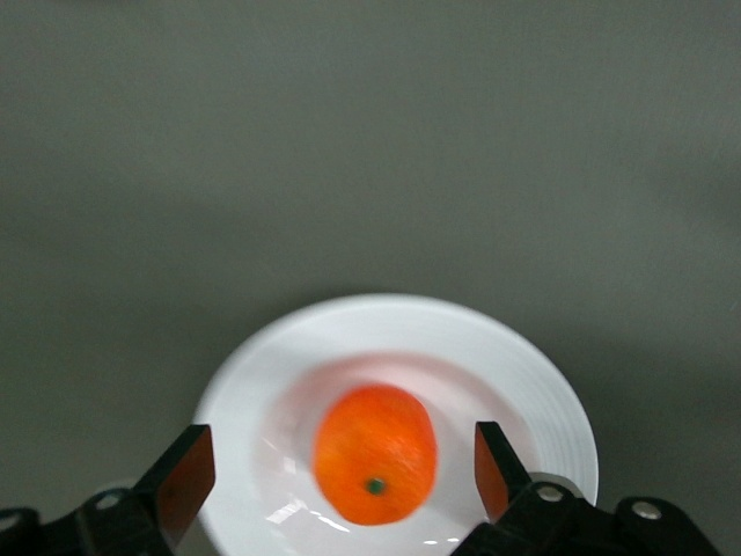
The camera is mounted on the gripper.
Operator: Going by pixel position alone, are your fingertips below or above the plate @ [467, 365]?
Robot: In the image, the fingertips are below the plate @ [467, 365].
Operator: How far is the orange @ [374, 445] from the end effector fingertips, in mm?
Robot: 46mm away.
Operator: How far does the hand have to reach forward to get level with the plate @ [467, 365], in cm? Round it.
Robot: 7cm.
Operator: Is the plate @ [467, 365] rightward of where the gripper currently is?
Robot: yes
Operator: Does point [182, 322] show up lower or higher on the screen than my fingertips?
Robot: In the photo, point [182, 322] appears higher than the fingertips.
